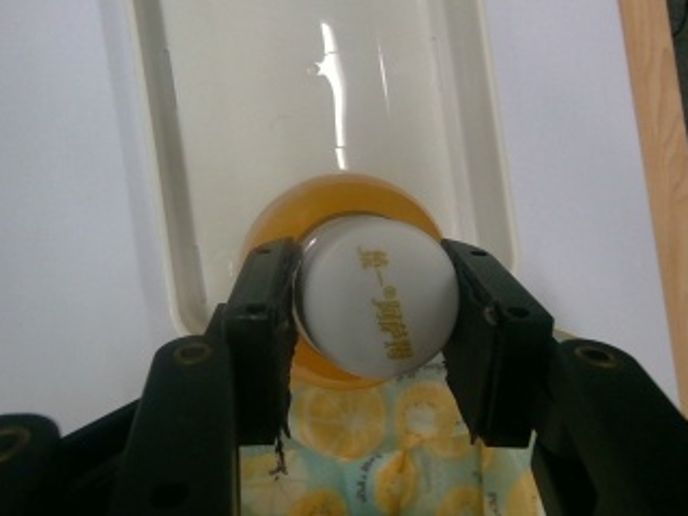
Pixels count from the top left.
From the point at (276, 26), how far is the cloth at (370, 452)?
25.1 centimeters
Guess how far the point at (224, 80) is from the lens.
27.8 centimeters
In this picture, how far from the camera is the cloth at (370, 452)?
22.5 centimeters
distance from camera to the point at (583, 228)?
35.4 centimeters
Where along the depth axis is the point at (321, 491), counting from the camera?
29.0 centimeters
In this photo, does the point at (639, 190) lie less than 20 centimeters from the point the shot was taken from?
no
